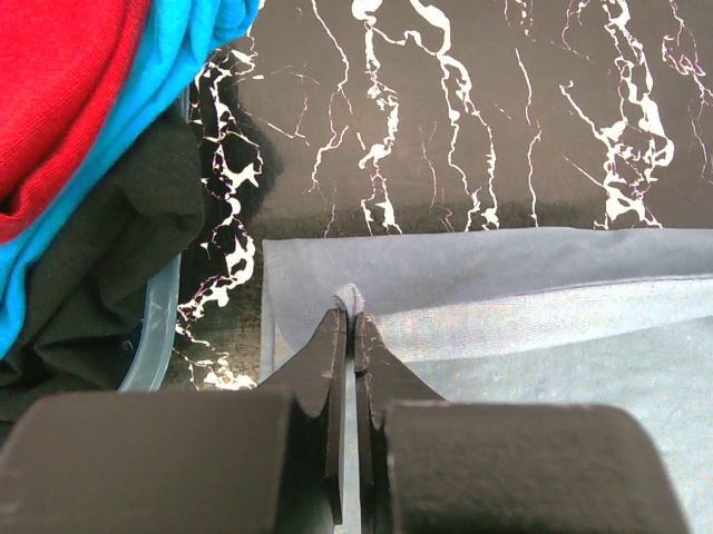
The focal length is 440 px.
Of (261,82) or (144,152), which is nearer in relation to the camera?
(144,152)

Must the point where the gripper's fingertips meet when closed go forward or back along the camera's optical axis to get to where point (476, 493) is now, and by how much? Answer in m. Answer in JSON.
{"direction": "back", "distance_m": 0.113}

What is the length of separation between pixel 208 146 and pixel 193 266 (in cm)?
7.2

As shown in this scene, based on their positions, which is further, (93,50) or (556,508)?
(93,50)

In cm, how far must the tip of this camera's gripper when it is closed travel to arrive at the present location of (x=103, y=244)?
9.3

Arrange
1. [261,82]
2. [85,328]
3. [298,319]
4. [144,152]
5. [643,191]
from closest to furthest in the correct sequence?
[144,152] → [85,328] → [298,319] → [261,82] → [643,191]

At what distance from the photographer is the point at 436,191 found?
0.887 ft

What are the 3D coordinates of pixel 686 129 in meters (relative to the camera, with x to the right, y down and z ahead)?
(0.229, -0.099, 0.299)

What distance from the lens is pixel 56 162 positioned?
0.114 metres

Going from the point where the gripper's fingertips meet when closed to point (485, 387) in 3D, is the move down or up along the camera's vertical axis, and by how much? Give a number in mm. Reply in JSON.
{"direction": "down", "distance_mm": 48}

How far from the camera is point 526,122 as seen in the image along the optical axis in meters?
0.284

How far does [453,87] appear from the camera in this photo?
28.1cm

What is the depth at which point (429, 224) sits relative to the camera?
267 mm

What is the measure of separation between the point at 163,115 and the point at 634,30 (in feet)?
1.066

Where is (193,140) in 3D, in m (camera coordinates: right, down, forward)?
(-0.062, -0.049, 0.163)

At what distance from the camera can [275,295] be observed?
247 mm

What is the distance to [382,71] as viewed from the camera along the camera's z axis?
27.7cm

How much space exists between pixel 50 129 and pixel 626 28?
0.358 metres

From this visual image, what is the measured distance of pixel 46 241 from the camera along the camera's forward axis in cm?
14.4

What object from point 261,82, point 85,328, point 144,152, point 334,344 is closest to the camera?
point 334,344

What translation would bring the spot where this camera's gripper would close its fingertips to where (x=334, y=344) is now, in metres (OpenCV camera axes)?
(-0.004, 0.000, -0.032)

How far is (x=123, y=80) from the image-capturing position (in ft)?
0.445

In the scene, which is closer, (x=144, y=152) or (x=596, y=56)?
(x=144, y=152)

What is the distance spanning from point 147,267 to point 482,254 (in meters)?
0.181

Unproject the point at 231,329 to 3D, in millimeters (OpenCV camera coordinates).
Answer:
(-72, 33, 244)

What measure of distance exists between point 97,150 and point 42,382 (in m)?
0.104

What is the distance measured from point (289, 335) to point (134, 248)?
0.105m
